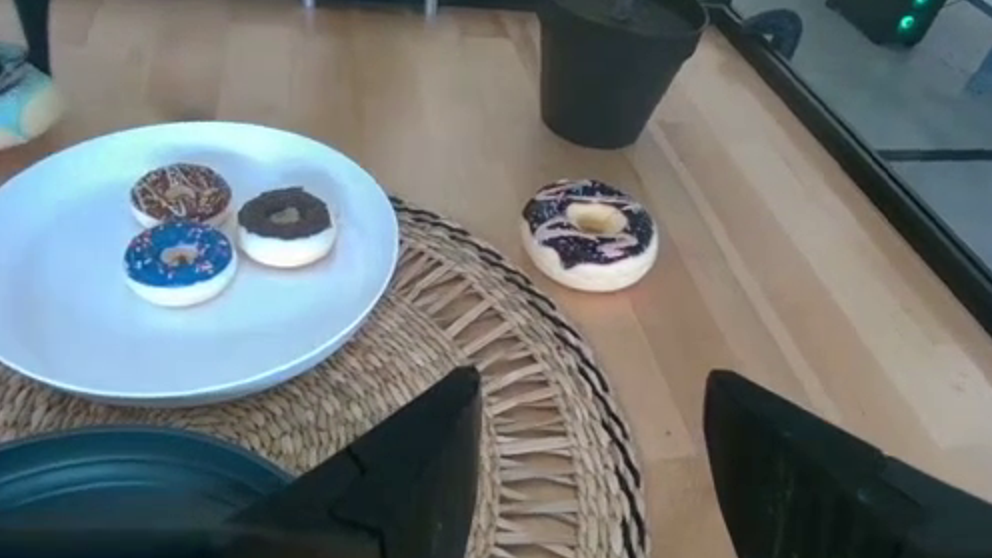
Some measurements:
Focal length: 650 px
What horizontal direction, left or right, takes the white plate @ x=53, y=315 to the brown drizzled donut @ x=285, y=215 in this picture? Right
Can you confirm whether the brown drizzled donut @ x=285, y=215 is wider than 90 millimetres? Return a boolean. False
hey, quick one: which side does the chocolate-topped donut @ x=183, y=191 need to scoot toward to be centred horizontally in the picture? Right
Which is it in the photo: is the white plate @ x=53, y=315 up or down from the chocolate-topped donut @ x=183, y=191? Down
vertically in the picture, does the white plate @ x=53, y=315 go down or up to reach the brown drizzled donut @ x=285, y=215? Up
